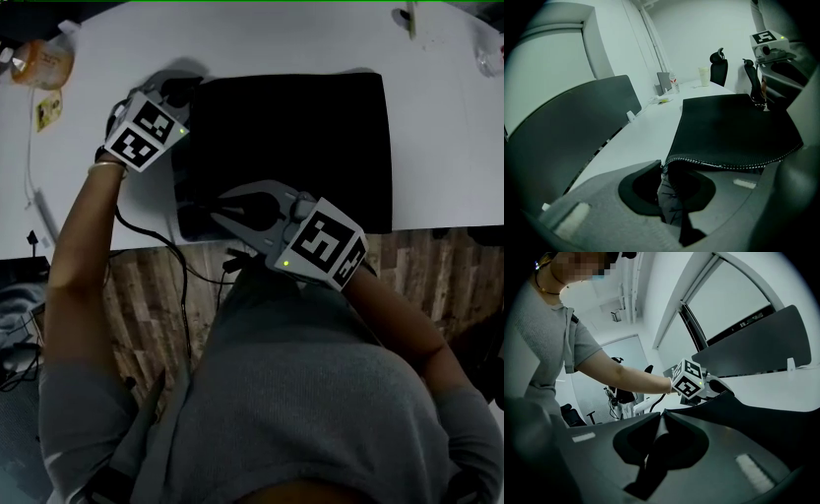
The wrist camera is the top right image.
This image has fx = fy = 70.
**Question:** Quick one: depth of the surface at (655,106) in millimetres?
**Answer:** 502 mm

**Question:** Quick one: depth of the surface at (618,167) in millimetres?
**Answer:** 166 mm

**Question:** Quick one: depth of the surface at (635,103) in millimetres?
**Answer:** 431 mm

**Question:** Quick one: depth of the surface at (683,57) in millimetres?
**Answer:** 1144 mm

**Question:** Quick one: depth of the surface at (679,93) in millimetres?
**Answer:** 651 mm

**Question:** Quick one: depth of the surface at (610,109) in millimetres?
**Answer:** 285 mm

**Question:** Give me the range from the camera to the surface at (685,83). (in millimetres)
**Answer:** 1234 mm

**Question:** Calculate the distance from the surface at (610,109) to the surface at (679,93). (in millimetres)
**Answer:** 575 mm

